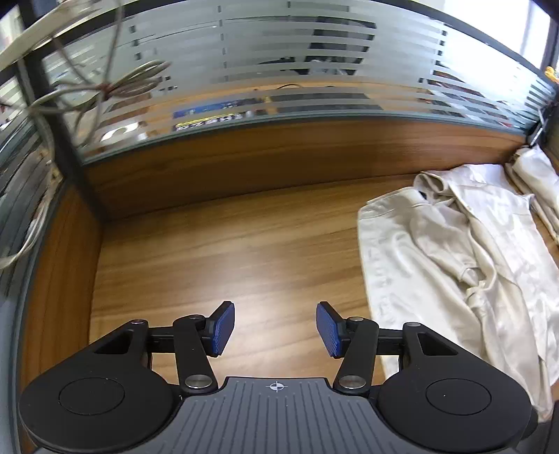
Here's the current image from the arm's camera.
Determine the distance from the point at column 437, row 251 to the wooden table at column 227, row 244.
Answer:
The 3D distance between the point at column 437, row 251 and the wooden table at column 227, row 244 comes to 0.33m.
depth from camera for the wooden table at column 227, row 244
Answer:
The estimated depth of the wooden table at column 227, row 244 from the camera is 0.38m.
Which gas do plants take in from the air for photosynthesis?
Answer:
Carbon dioxide.
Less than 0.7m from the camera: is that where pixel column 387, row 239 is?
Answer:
Yes.
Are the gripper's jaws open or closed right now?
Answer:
Open.
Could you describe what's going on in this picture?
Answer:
A black gripper hovers over a brown wooden surface, with a rumpled cream-coloured cloth lying on the right. Behind the surface is a raised wooden edge and a panel with frosted horizontal stripes. Some pale cables hang at the upper left.
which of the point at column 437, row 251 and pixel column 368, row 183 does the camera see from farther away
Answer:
Seen from the camera, of the point at column 437, row 251 and pixel column 368, row 183 the further one is pixel column 368, row 183.
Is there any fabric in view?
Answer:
Yes, on the right side.
